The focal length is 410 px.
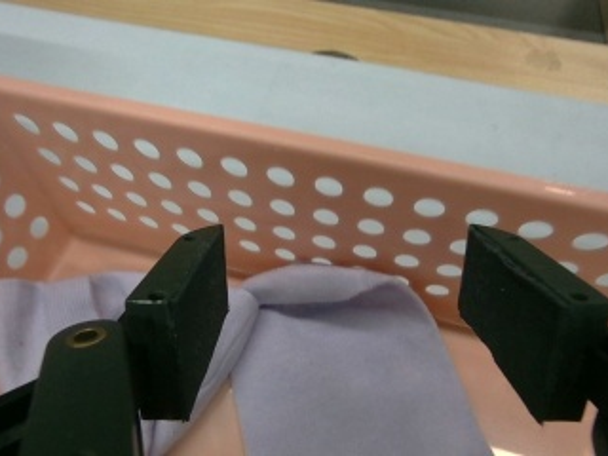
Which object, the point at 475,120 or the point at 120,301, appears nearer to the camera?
the point at 120,301

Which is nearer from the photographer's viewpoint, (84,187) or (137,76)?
(84,187)

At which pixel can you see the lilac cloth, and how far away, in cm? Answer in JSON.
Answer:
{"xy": [354, 361], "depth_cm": 15.6}

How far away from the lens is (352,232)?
0.14 m

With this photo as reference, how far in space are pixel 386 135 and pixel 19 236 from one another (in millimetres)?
180

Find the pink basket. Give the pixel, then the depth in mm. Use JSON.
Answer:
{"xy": [494, 204], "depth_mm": 112}

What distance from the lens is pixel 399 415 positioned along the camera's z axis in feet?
0.47

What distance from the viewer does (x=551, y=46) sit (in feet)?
0.98

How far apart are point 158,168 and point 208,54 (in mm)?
161

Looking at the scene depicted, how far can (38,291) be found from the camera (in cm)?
15.3

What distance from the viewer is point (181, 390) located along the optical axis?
0.07 meters

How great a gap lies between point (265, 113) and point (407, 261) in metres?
0.14

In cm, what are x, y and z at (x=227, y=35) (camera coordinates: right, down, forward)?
(-5.8, -14.5, 31.0)

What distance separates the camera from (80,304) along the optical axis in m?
0.15

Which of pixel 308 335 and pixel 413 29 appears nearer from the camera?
pixel 308 335

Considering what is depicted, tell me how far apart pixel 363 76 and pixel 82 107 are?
0.18 m

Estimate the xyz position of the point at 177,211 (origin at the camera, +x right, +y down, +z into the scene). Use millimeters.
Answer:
(-48, -6, 159)

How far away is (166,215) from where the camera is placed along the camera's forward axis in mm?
163

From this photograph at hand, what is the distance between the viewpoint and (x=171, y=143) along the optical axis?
0.13 meters
